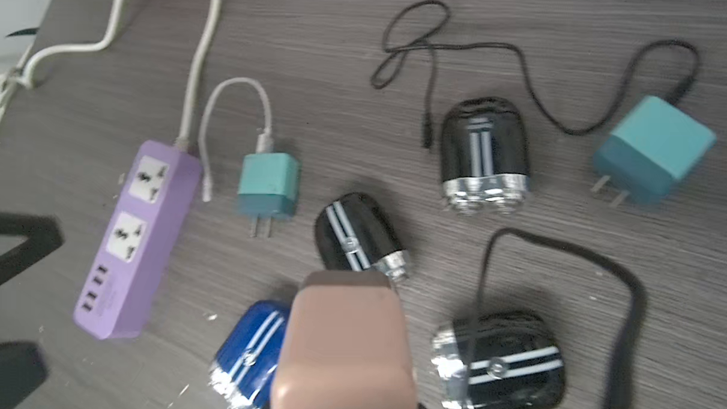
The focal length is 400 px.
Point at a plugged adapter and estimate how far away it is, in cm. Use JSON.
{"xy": [659, 142], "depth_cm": 22.6}
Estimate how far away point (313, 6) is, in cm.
37.3
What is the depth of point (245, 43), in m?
0.392
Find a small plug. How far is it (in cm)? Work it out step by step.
Pixel: (267, 190)
Opposite edges: (239, 182), (298, 189)
Span in pixels = √((298 - 239)² + (189 - 182)²) = 59 px
True span ≈ 4.7 cm
Depth = focal length · true span / span in pixels = 400 · 4.7 / 59 = 31.9 cm
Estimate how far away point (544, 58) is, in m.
0.288
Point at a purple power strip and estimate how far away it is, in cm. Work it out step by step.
Pixel: (159, 190)
Opposite edges: (106, 231), (169, 256)
Span in pixels = √((169 - 106)² + (256 - 231)²) = 68 px
True span ≈ 5.8 cm
Depth = focal length · true span / span in pixels = 400 · 5.8 / 68 = 34.1 cm
